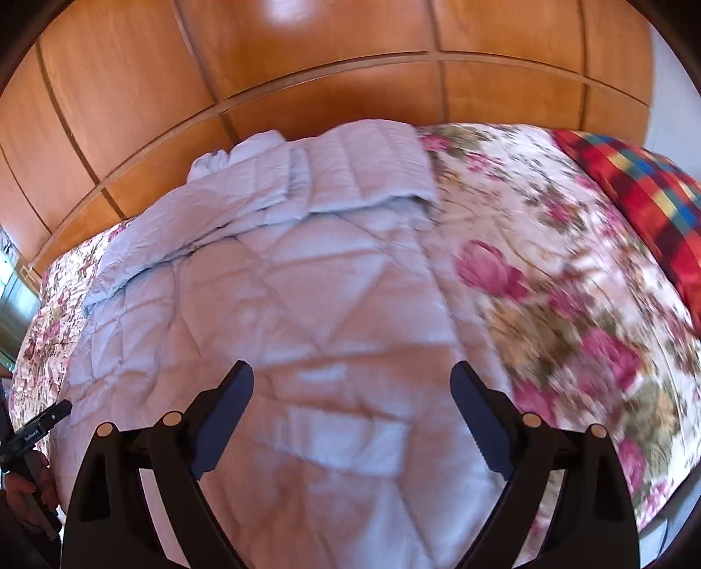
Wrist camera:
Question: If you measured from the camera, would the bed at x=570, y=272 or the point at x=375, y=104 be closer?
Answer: The bed at x=570, y=272

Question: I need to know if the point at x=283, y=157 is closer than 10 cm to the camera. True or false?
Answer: False

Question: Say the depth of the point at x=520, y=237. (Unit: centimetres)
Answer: Approximately 21.4 cm

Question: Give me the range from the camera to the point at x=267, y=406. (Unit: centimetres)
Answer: Approximately 14.1 cm

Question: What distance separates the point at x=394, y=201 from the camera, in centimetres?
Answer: Approximately 23.0 cm

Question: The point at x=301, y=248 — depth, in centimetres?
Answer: Approximately 21.3 cm

